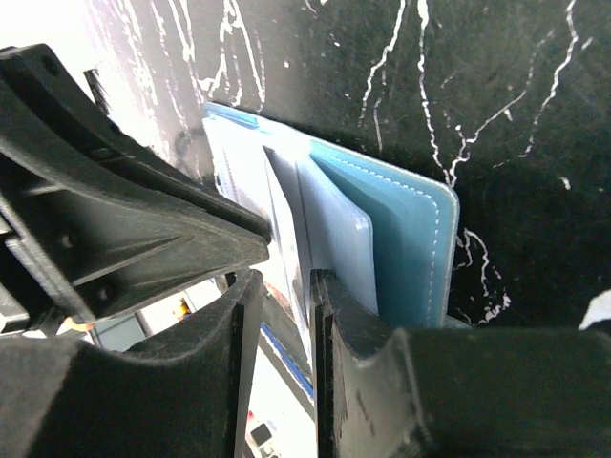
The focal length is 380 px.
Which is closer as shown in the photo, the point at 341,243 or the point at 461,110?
the point at 461,110

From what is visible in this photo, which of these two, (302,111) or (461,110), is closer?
(461,110)

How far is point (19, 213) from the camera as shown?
12.5 cm

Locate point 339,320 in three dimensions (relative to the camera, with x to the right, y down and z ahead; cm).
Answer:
(0.8, 2.1, 8.9)

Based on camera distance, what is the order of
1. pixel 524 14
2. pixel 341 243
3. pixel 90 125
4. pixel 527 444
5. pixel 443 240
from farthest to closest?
1. pixel 90 125
2. pixel 341 243
3. pixel 443 240
4. pixel 524 14
5. pixel 527 444

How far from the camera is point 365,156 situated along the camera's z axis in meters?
0.111

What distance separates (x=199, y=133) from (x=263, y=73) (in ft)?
0.354

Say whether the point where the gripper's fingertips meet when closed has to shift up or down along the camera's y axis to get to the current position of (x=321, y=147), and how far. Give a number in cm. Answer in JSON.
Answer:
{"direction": "up", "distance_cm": 4.5}

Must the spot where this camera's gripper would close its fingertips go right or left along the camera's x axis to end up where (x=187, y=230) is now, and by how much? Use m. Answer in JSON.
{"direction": "left", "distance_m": 0.040}

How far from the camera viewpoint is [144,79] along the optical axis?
0.954 ft

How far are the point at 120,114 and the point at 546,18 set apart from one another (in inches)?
19.72

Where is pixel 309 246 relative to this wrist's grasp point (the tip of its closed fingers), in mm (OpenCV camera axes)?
(10, -11, 2)

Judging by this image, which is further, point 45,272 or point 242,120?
point 242,120

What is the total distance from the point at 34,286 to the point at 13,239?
0.083 ft

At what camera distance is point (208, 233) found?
0.510ft

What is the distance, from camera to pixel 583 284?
74 millimetres

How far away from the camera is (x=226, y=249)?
16.3 cm

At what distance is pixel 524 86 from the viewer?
67 mm

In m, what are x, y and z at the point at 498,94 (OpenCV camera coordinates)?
(0.037, -0.027, 0.072)

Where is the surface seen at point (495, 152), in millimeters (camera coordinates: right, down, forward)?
(39, -17, 77)

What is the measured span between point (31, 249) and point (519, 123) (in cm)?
15.4

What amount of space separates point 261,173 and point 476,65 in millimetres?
99

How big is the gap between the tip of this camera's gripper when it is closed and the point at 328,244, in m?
0.026

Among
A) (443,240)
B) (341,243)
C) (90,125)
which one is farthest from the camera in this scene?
(90,125)

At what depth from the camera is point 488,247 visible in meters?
0.089

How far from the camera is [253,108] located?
0.521 ft

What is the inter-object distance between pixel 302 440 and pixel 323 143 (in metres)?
0.382
